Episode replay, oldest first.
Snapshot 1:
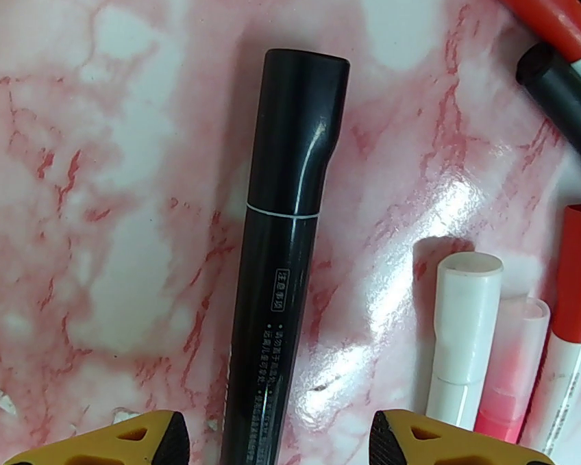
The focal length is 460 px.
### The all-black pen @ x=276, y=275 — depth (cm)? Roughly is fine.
9 centimeters

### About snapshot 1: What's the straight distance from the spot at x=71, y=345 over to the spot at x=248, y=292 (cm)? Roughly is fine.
5 centimeters

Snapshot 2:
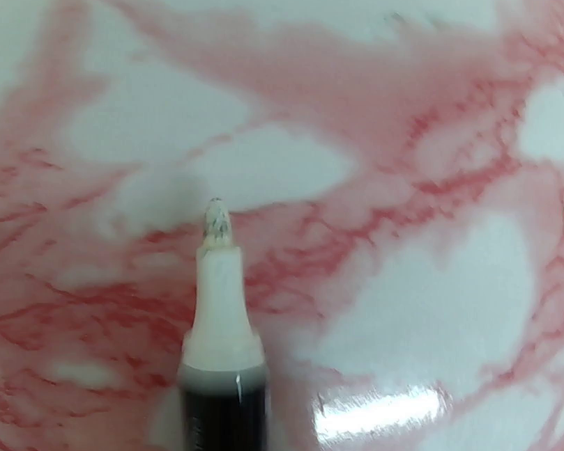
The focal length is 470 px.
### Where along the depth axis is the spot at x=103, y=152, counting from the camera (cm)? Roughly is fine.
8 centimeters

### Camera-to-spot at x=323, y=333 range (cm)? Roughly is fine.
9 centimeters

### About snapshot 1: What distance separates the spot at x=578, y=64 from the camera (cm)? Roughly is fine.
9 centimeters

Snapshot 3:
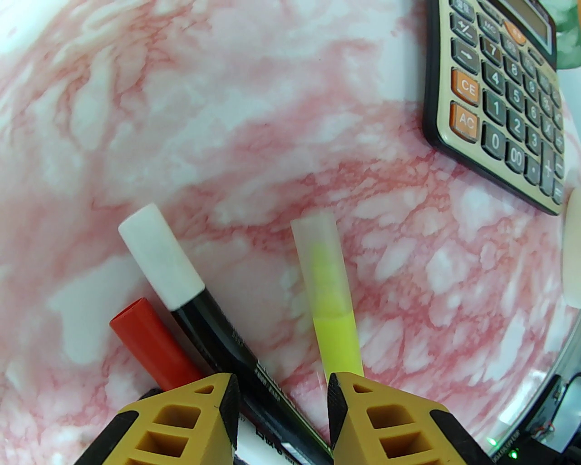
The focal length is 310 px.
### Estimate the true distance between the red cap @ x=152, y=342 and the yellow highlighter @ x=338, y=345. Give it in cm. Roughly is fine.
6 centimeters

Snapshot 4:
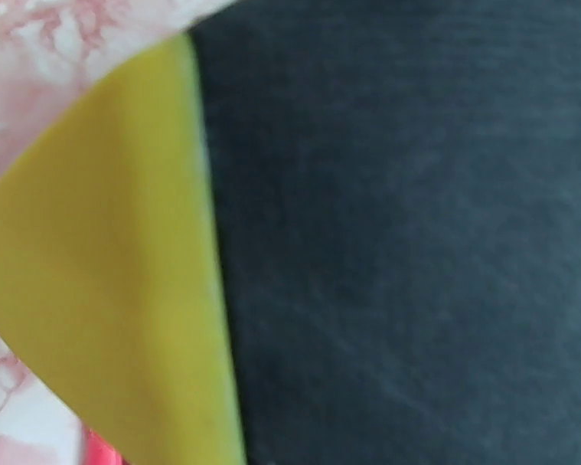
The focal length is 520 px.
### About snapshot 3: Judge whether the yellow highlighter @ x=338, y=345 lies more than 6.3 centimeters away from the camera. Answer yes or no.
yes

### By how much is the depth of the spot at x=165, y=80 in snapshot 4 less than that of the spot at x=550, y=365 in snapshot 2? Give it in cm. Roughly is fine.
8 centimeters

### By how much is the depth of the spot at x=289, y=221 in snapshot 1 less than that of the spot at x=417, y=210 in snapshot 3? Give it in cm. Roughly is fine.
3 centimeters

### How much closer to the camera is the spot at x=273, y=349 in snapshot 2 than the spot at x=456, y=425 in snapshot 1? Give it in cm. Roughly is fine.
2 centimeters

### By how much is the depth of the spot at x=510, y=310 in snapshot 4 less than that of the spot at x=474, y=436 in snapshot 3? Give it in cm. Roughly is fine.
11 centimeters

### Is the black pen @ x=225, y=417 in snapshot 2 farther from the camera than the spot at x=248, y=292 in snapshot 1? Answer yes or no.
no

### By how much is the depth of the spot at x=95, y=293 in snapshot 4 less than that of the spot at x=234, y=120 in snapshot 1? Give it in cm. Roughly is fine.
6 centimeters

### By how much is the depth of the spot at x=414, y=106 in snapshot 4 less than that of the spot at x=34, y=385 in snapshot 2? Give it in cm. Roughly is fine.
5 centimeters

